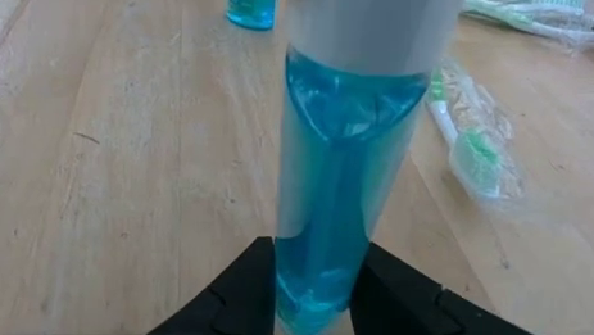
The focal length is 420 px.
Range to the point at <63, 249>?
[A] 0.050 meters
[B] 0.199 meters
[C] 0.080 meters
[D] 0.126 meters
[D] 0.126 meters

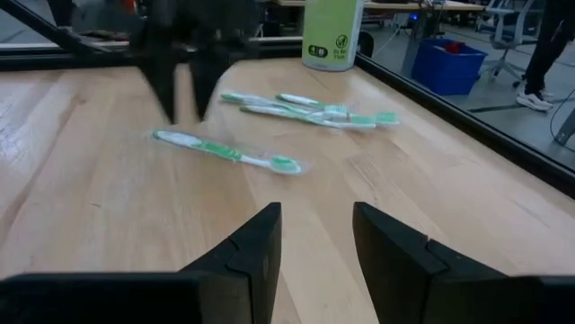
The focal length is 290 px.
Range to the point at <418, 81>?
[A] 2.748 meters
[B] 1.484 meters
[A] 2.748 meters

